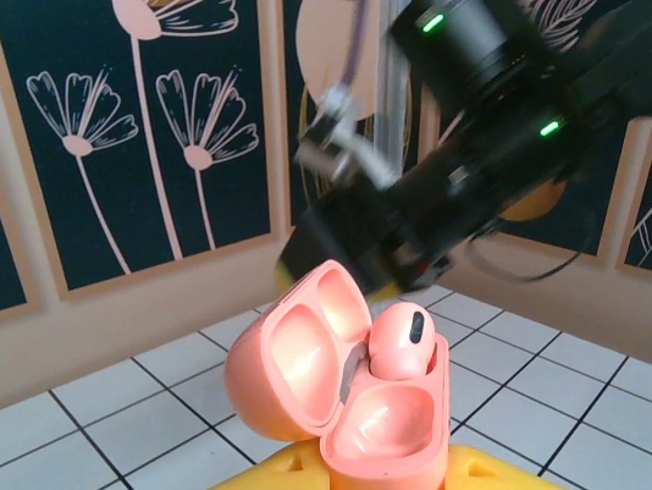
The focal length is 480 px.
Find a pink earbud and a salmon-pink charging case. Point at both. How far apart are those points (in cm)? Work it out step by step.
Pink earbud: pixel (401, 342), depth ≈ 10.6 cm
Salmon-pink charging case: pixel (298, 359), depth ≈ 8.9 cm
Difference in the image plane ≈ 2.0 cm
Depth difference = 10.6 - 8.9 = 1.7 cm
Straight-line distance = √(difference in the image plane² + depth difference²) = √(2.0² + 1.7²) = 2.6 cm
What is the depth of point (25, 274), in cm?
53.6
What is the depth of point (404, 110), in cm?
88.8
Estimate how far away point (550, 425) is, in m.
0.557
